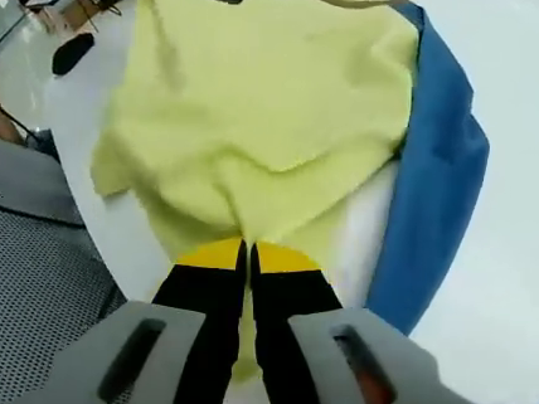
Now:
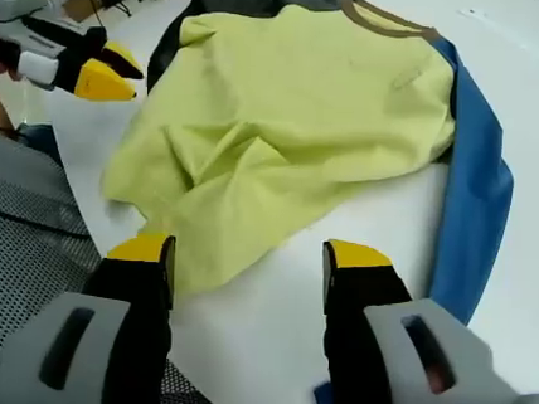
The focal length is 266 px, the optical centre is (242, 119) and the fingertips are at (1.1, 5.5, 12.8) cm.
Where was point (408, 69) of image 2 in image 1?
[369, 38]
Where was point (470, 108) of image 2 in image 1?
[434, 66]
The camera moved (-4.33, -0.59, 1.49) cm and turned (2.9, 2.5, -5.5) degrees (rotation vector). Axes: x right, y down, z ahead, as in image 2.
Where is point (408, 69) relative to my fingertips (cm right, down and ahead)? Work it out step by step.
In image 1: (369, 38)
Lens distortion: too large to triangulate
Depth by eye ≈ 21.7 cm
Right of the camera ≈ 15.9 cm
Down from the camera ≈ -4.7 cm
From the fingertips = (right, down, depth) - fingertips = (15.9, -4.7, 21.7) - (1.1, 5.5, 12.8) = (14.8, -10.2, 8.9) cm
Between the fingers? no
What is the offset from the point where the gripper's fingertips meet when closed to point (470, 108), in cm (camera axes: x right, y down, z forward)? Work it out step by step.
In image 1: (434, 66)
Lens distortion: too large to triangulate
Depth by eye ≈ 16.1 cm
Right of the camera ≈ 18.9 cm
Down from the camera ≈ -0.9 cm
From the fingertips = (right, down, depth) - fingertips = (18.9, -0.9, 16.1) - (1.1, 5.5, 12.8) = (17.8, -6.4, 3.3) cm
Between the fingers? no
